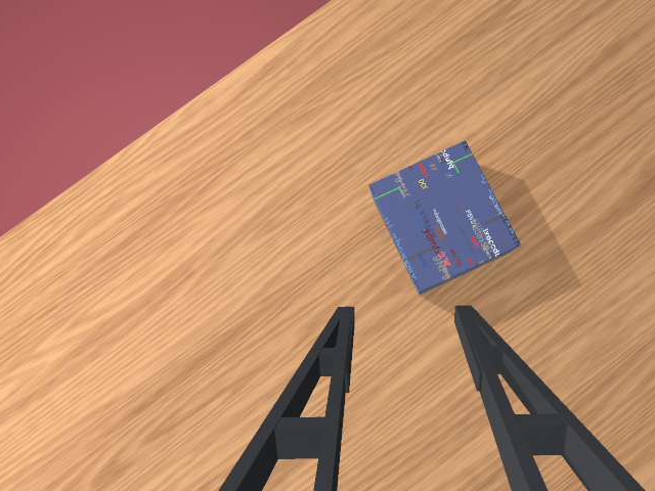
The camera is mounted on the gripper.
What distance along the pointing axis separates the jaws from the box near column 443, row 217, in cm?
25.9 centimetres from the fingertips.
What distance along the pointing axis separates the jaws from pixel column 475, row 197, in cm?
26.7 centimetres from the fingertips.
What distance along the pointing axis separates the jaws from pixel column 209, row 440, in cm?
20.7 centimetres from the fingertips.
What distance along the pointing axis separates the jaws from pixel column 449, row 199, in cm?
26.8 centimetres from the fingertips.
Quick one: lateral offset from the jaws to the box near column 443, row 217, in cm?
From here, 5.4 centimetres to the right.
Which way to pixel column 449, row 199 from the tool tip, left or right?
I'm going with right.
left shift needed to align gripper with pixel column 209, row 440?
Yep.
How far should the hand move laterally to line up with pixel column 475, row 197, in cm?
My estimate is 8.5 centimetres to the right.
